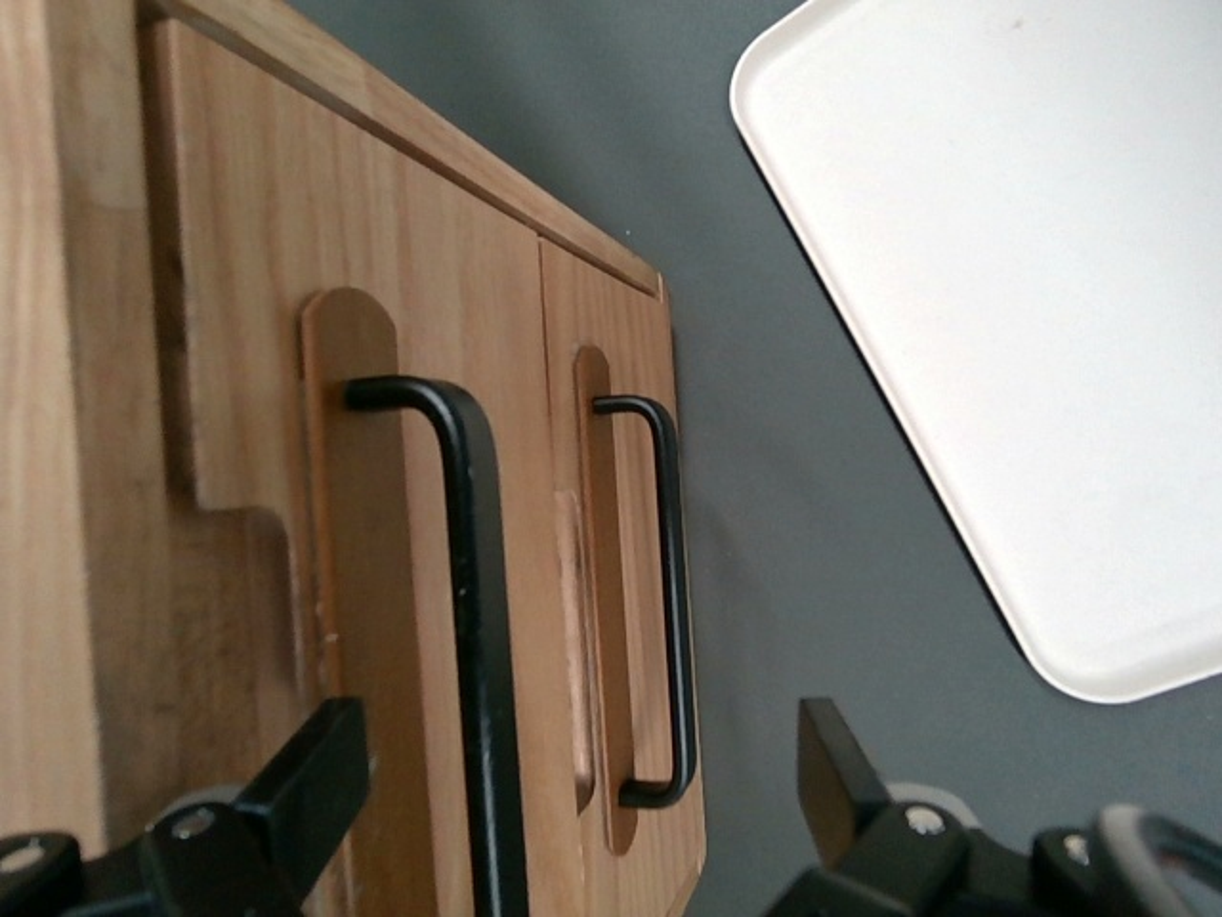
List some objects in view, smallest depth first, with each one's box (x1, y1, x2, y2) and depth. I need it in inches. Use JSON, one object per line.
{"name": "wooden cabinet", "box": [0, 0, 703, 917], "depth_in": 5.3}
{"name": "white tray", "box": [731, 0, 1222, 703], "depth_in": 14.1}

